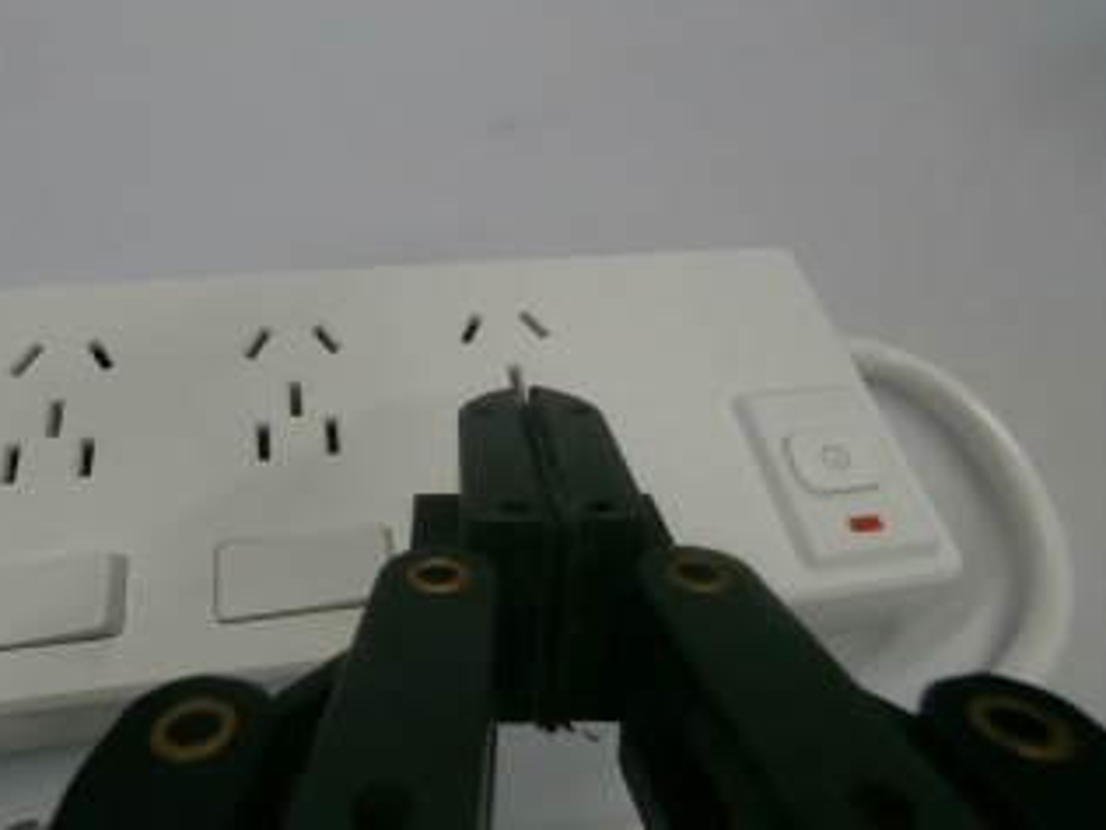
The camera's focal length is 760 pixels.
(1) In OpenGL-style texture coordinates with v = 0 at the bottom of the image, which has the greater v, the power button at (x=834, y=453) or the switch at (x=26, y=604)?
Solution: the power button
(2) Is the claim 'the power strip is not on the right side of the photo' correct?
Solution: yes
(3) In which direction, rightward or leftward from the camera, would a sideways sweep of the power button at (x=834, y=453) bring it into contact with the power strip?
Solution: leftward
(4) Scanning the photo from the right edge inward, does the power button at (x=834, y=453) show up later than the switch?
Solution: no
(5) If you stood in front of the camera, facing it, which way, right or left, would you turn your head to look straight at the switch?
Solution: right
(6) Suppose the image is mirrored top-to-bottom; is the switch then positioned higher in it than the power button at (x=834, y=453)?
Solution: yes
